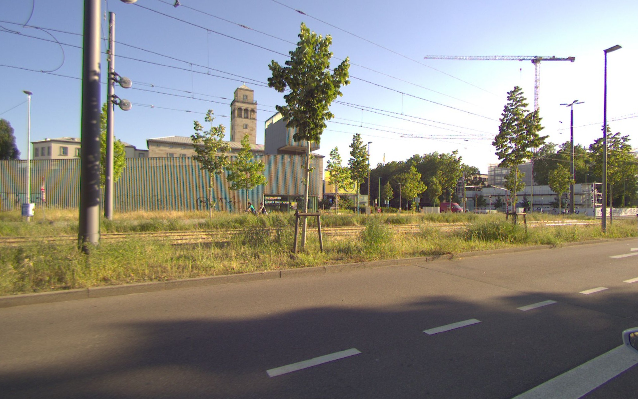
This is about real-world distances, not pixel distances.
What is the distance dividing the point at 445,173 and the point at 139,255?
26217 mm

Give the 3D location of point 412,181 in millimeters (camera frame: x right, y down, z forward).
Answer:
(13005, -2765, 46845)

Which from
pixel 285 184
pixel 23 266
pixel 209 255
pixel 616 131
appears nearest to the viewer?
pixel 23 266

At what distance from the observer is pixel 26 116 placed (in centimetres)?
2307

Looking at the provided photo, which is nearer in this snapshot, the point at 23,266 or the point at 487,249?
the point at 23,266

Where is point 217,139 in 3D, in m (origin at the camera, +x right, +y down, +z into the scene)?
(-5.89, -3.40, 18.54)

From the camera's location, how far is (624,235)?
15.2 m

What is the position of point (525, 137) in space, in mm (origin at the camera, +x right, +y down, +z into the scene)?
(8111, -2448, 13005)

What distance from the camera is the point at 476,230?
12.8 m

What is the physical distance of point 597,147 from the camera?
1903cm

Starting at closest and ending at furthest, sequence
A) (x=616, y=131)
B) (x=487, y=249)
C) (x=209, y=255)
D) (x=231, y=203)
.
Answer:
(x=209, y=255) < (x=487, y=249) < (x=616, y=131) < (x=231, y=203)

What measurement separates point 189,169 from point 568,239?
111 feet

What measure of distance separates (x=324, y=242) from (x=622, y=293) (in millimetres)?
6344

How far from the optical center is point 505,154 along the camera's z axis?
13700 millimetres

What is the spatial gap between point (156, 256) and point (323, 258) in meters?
3.59

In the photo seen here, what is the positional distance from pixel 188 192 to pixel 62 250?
31688 millimetres

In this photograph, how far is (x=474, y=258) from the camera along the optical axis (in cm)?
853

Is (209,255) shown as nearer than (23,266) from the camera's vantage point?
No

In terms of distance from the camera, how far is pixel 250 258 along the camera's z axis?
23.4 ft

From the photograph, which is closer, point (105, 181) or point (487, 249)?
point (487, 249)

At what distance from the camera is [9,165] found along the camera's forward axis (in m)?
29.1

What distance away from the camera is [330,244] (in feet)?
29.2

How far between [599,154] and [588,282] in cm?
1656
